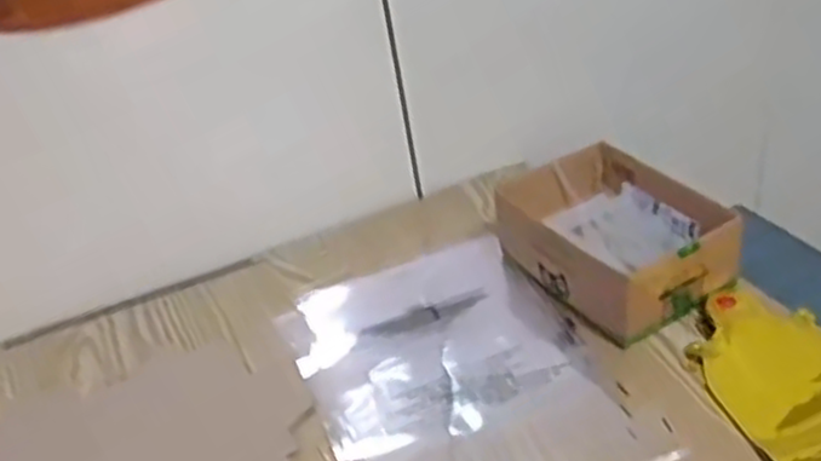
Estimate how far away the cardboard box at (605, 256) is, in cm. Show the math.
Edges: (516, 177), (694, 308)
Physical span ≈ 18.6 cm
Apparent span = √((694 - 516)² + (308 - 177)²) = 221 px
Focal length ≈ 850 px
Depth = focal length × physical span / apparent span = 850 × 18.6 / 221 = 71.5 cm
